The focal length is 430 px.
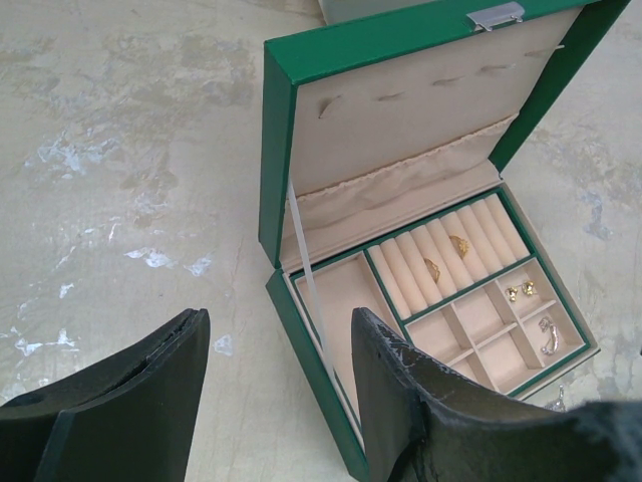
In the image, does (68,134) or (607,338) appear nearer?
(68,134)

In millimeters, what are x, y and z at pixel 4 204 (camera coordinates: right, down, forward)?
(-259, -30, 337)

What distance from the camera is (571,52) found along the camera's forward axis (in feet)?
0.98

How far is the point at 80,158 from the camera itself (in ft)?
1.20

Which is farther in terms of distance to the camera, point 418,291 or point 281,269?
point 418,291

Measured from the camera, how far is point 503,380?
357mm

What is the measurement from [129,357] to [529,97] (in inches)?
13.62

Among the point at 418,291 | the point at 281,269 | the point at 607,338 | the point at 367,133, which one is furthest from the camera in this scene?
the point at 607,338

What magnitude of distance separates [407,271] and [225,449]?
19.9 cm

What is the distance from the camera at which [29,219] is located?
339 millimetres

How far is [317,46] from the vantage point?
0.19 meters

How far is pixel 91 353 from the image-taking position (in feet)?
1.06

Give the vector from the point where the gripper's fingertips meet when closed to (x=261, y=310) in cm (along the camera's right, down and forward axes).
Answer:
(-3.7, 3.3, 21.7)

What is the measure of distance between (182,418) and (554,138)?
52.8 centimetres

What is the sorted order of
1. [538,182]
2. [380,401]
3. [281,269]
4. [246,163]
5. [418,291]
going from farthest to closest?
[538,182], [246,163], [418,291], [281,269], [380,401]

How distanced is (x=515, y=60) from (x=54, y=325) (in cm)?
38.1

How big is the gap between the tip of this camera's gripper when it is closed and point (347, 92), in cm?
13.3

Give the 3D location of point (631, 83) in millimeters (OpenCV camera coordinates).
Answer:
(399, -202, 570)

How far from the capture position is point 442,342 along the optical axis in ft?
1.16

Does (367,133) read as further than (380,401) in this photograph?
Yes

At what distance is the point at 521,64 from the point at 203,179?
0.872 feet

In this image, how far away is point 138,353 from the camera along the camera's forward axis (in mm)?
96

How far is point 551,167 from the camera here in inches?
19.45

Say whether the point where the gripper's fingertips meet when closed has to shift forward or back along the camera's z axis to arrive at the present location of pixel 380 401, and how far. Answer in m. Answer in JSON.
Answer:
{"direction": "back", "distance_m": 0.051}

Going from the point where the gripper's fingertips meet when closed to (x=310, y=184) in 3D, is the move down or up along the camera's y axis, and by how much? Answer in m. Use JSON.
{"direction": "up", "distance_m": 0.063}

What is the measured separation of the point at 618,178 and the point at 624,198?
0.03 m

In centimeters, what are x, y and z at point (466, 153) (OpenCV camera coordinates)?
(11.8, -7.1, 35.6)
